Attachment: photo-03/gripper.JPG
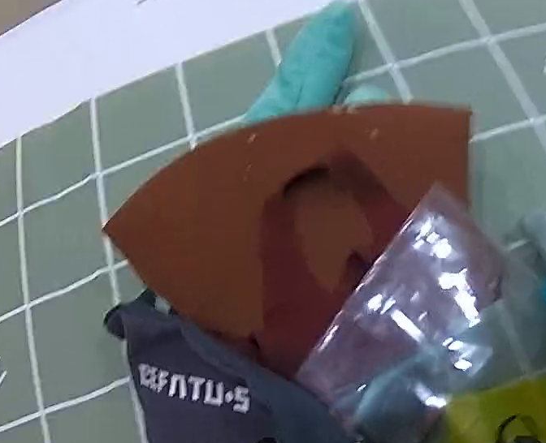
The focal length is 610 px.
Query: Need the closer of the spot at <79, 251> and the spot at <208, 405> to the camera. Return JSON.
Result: {"value": "spot at <208, 405>"}
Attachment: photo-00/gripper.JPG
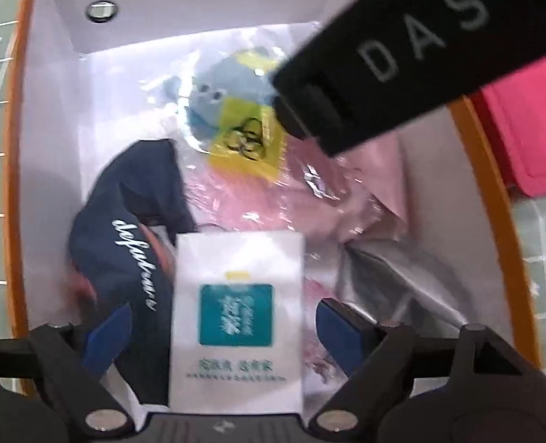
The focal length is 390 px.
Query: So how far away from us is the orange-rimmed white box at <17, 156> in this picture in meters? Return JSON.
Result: {"value_m": 0.138}
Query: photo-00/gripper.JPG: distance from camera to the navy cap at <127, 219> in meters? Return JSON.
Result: {"value_m": 0.192}
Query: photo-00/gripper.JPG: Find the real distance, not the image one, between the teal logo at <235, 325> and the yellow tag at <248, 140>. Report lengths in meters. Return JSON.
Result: {"value_m": 0.113}
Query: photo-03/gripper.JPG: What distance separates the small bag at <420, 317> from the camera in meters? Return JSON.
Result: {"value_m": 0.170}
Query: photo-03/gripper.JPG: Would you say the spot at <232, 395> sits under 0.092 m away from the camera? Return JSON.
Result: {"value": false}
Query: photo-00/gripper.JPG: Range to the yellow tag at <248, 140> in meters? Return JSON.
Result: {"value_m": 0.240}
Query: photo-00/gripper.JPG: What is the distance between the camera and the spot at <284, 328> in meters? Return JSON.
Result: {"value_m": 0.196}
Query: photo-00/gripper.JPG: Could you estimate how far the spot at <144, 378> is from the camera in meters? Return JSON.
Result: {"value_m": 0.182}
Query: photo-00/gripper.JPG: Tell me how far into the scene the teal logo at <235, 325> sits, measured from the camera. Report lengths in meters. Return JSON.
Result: {"value_m": 0.194}
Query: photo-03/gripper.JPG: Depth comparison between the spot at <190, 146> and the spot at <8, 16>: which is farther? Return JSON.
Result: {"value": "spot at <8, 16>"}
